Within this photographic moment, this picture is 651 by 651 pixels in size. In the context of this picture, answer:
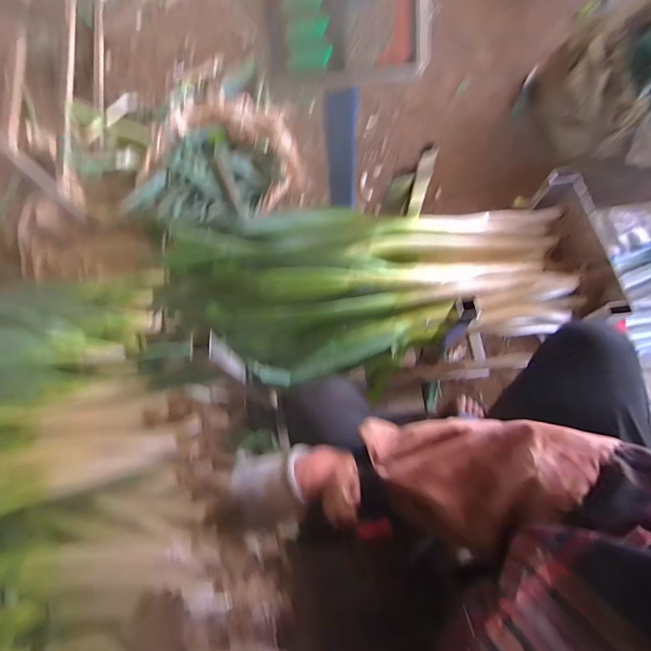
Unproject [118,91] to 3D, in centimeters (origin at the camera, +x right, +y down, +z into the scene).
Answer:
(-81.8, -92.5, 143.3)

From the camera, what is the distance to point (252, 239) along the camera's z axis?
25.36 inches

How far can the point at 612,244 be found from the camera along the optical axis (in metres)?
1.074

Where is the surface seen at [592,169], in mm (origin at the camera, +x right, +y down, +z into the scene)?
(838, -489, 1142)

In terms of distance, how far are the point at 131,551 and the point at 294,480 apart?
0.516 metres

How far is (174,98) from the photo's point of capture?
1.401 meters

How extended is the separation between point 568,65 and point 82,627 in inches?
71.19

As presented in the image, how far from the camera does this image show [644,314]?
1.187 metres

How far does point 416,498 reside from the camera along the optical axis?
1.194ft

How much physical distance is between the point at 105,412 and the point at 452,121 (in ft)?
4.461

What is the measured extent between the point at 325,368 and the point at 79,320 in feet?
2.666

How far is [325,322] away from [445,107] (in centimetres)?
110.6

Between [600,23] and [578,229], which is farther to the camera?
[600,23]

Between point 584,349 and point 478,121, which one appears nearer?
point 584,349

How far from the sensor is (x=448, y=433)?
383 millimetres

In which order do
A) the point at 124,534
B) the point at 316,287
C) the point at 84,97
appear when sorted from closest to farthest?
the point at 316,287 < the point at 124,534 < the point at 84,97

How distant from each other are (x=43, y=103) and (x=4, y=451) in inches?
53.89

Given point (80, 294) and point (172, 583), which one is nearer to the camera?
point (172, 583)

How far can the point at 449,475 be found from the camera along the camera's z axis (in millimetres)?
362

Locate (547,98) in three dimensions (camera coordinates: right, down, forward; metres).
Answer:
(0.728, -0.744, 1.190)

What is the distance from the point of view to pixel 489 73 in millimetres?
1529

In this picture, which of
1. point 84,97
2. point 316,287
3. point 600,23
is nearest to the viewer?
point 316,287

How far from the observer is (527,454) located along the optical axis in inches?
13.14
